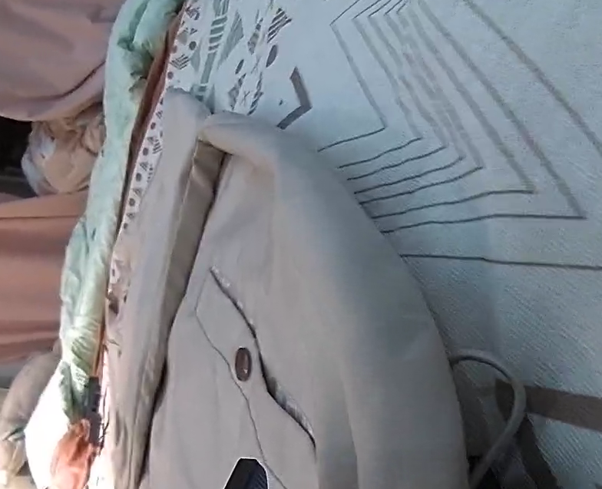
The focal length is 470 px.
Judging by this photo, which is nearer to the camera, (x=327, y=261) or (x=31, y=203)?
(x=327, y=261)

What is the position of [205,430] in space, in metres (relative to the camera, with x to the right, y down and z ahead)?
(-0.052, 0.094, 0.229)

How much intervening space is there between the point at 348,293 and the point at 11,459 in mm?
1696

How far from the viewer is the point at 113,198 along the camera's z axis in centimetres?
108.5

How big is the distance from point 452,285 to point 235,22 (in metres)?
0.403

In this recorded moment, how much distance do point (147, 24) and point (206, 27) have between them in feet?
1.899

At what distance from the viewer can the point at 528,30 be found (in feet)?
0.316

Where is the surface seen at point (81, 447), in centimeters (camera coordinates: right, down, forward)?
(-60.1, 50.2, 107.7)

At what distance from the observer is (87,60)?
4.473 ft

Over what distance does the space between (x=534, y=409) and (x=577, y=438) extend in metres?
0.011

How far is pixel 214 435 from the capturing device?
0.704 ft

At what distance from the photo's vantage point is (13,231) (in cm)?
152.7

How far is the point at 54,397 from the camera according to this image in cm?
119.0

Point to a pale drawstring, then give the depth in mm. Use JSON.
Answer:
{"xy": [520, 400], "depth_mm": 80}

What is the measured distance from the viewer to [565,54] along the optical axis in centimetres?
8.6

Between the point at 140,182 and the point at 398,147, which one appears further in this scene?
the point at 140,182

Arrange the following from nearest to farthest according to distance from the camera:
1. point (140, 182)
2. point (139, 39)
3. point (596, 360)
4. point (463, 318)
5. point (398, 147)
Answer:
1. point (596, 360)
2. point (463, 318)
3. point (398, 147)
4. point (140, 182)
5. point (139, 39)

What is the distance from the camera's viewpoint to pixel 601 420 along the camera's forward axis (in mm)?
64
